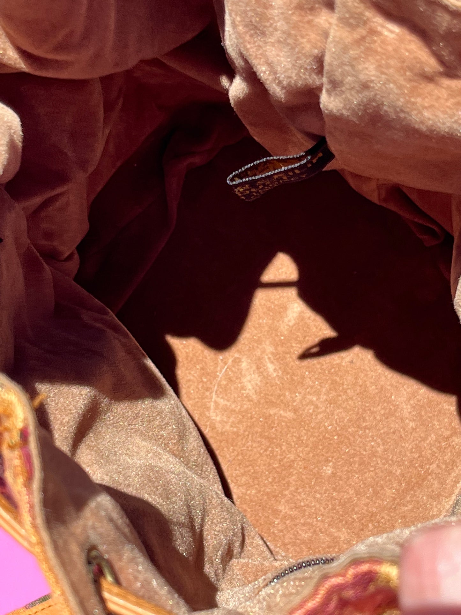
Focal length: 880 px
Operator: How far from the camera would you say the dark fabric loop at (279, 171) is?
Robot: 0.408 metres.
